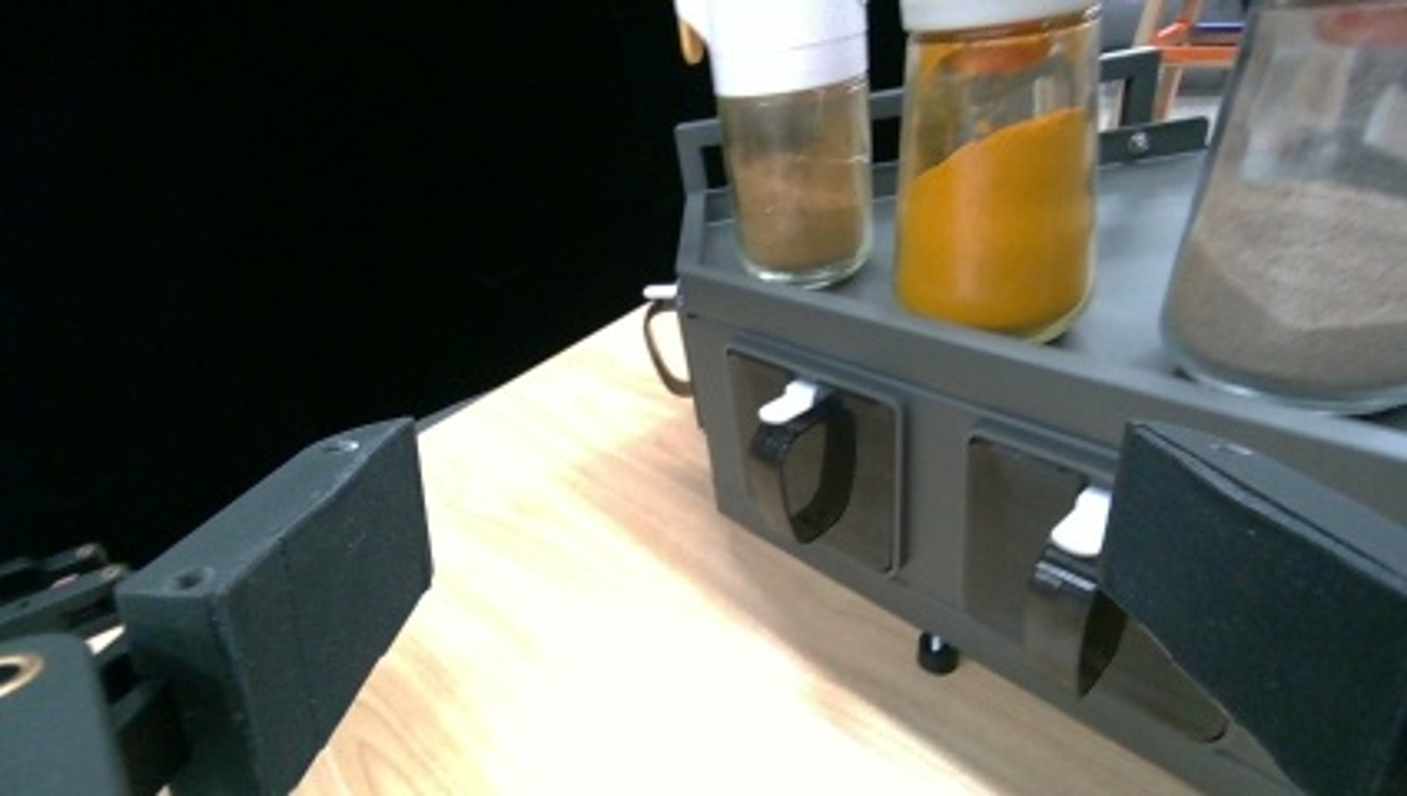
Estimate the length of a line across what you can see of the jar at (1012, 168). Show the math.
Physical span ≈ 5.6 cm
Endpoints: (901, 165), (1093, 171)
Span in the image = sqrt((1093 - 901)^2 + (171 - 165)^2) = 192 px
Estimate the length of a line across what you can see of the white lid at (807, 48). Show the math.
Physical span ≈ 5.5 cm
Endpoints: (711, 48), (864, 48)
Span in the image = 864 - 711 = 153 px
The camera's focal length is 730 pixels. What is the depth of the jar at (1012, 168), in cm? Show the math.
Distance = focal length * physical span / span in the image = 730 * 5.6 / 192 = 21.3 cm
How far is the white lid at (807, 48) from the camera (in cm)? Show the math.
Distance = focal length * physical span / span in the image = 730 * 5.5 / 153 = 26.2 cm
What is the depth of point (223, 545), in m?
0.07
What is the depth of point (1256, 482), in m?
0.07
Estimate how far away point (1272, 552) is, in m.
0.07
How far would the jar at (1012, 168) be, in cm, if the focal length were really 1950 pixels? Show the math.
Distance = focal length * physical span / span in the image = 1950 * 5.6 / 192 = 56.9 cm
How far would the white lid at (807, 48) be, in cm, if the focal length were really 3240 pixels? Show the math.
Distance = focal length * physical span / span in the image = 3240 * 5.5 / 153 = 116.5 cm
